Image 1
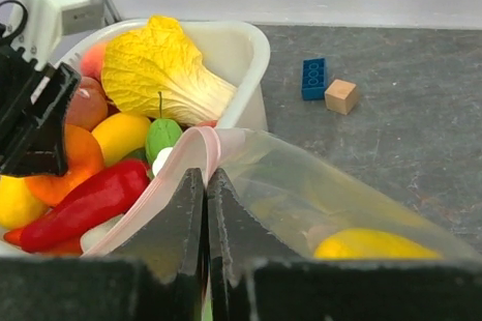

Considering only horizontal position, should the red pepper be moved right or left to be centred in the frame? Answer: right
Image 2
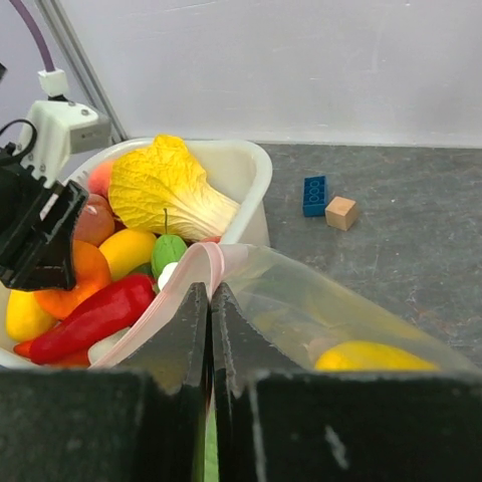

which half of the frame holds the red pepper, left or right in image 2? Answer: left
